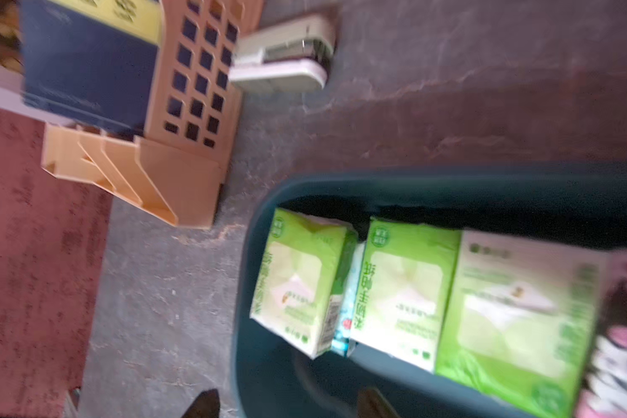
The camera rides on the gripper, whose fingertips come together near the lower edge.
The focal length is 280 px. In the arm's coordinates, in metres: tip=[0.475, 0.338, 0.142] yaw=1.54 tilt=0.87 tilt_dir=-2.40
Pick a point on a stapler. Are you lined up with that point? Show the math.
Stapler: pixel (282, 57)
Where the gripper would land if lowered vertically: (385, 354)
Gap right in the picture ≈ -0.077 m
Gap up in the picture ≈ 0.211 m
Picture right, in the arm's axes = (cos(yaw), sin(yaw)) = (cos(1.54), sin(1.54)) = (0.031, 1.000)
Picture up, in the arm's axes = (-sin(yaw), cos(yaw)) = (-1.000, 0.031)
Move = gap right * picture right + gap up * picture up = -0.077 * (0.031, 1.000) + 0.211 * (-1.000, 0.031) = (-0.213, -0.070) m
New position = tip + move = (0.475, 0.338) + (-0.213, -0.070) = (0.262, 0.268) m
Length of the move = sqrt((-0.213)^2 + (-0.070)^2) = 0.224 m
Lined up (within 0.02 m)? 0.224 >= 0.02, so no
